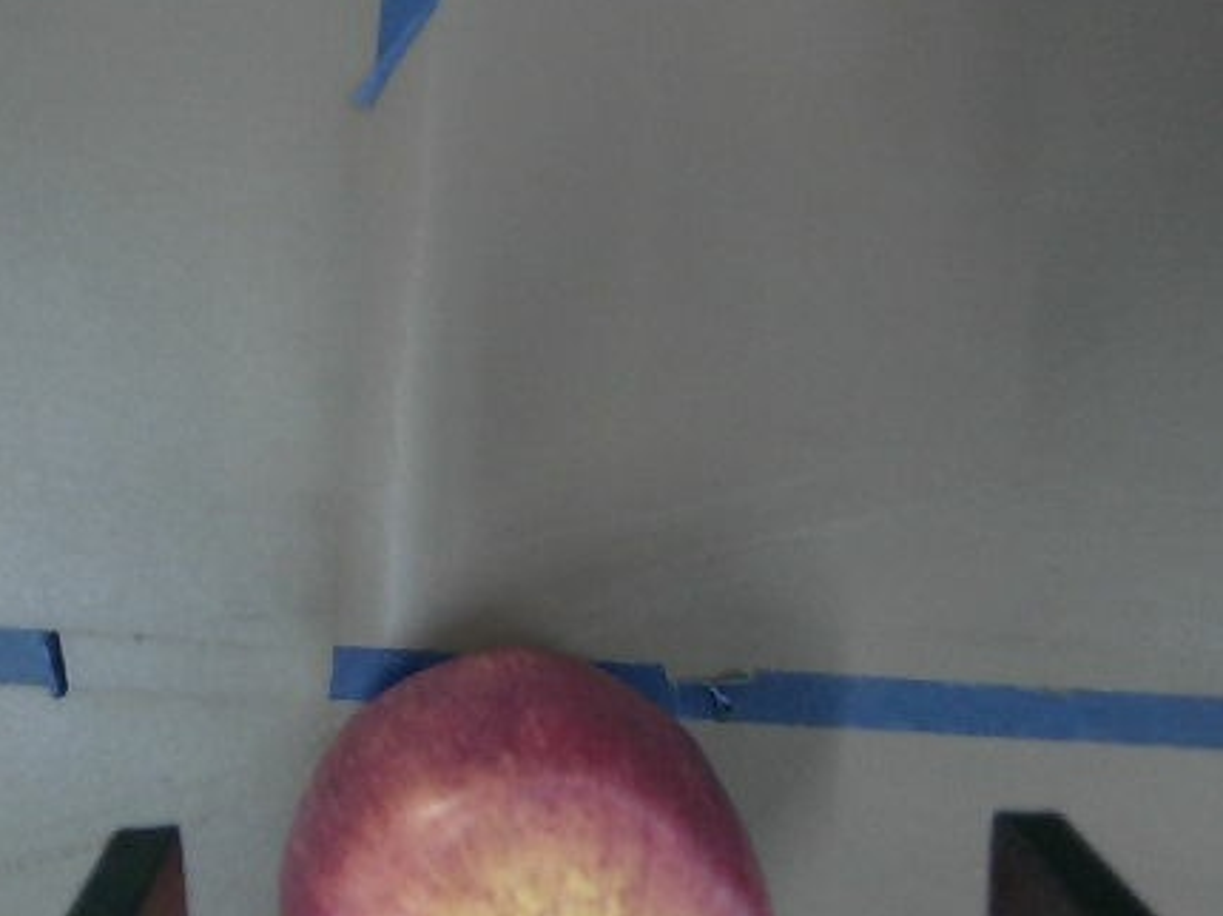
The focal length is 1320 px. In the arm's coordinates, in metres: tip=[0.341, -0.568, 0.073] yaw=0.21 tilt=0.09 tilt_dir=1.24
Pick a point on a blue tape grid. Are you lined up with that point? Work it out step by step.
Blue tape grid: at (763, 698)
Where the gripper would land: (557, 776)
Gap right in the image ≈ 0.043 m
Gap up in the image ≈ -0.005 m, after correcting for the viewing angle (in raw pixels, the point is above the landing spot)
Image right, in the arm's axes = (cos(yaw), sin(yaw)) = (cos(0.21), sin(0.21)) = (0.978, 0.208)
Image up, in the arm's axes = (-sin(yaw), cos(yaw)) = (-0.208, 0.978)
Move = gap right × image right + gap up × image up = 0.043 × (0.978, 0.208) + (-0.005) × (-0.208, 0.978) = (0.043, 0.004) m
Target = tip + move = (0.341, -0.568) + (0.043, 0.004) = (0.384, -0.564) m
Length of the move = √(0.043² + 0.004²) = 0.043 m
Lined up (within 0.02 m)? 0.043 ≥ 0.02, so no
